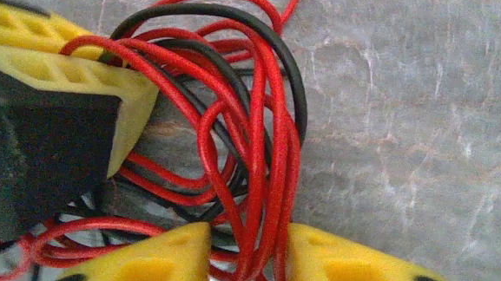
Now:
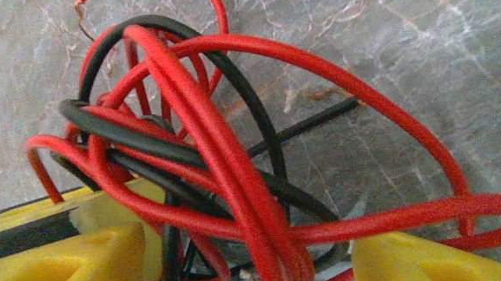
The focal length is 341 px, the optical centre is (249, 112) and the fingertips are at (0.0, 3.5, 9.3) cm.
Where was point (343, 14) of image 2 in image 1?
[351, 136]
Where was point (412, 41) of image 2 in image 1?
[380, 185]
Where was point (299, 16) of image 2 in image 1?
[322, 113]
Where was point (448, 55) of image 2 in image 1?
[394, 209]
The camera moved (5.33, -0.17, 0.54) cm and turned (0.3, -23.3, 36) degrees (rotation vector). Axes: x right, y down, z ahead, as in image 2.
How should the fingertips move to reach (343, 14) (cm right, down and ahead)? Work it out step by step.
In image 1: (351, 136)
Lens distortion: small
Corrected for the turn = (351, 136) rotated by (-0.3, 23.3, -36) degrees = (517, 14)
Shift in x = 517 − 343 = 174 px
Pixels from centre = 517 − 249 = 268 px
Depth = (focal length × move right − pixels from centre × move ahead) / shift = (341 × 5.33 − 268 × 0.54) / 174 = (1817.53 − 144.72) / 174 = 1672.81 / 174 = 9.6 cm
Right of the camera = (x − centre x) × depth / focal length = (343 − 249) × 9.6 / 341 = 2.6 cm
Down from the camera = (y − centre y) × depth / focal length = (14 − 112) × 9.6 / 341 = -2.8 cm
Offset = (right, down, depth) − fingertips = (2.6, -2.8, 9.6) − (0.0, 3.5, 9.3) = (2.6, -6.3, 0.3) cm
Is that point where the fingertips would close? no
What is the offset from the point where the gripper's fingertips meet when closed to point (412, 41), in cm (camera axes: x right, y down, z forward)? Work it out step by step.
In image 1: (380, 185)
Lens distortion: small
Corrected for the turn = (380, 185) rotated by (-0.3, 23.3, -36) degrees = (600, 38)
Shift in x = 600 − 412 = 188 px
Pixels from centre = 600 − 249 = 351 px
Depth = (focal length × move right − pixels from centre × move ahead) / shift = (341 × 5.33 − 351 × 0.54) / 188 = (1817.53 − 189.54) / 188 = 1627.99 / 188 = 8.7 cm
Right of the camera = (x − centre x) × depth / focal length = (412 − 249) × 8.7 / 341 = 4.2 cm
Down from the camera = (y − centre y) × depth / focal length = (41 − 112) × 8.7 / 341 = -1.8 cm
Offset = (right, down, depth) − fingertips = (4.2, -1.8, 8.7) − (0.0, 3.5, 9.3) = (4.2, -5.3, -0.6) cm
Is that point where the fingertips would close? no
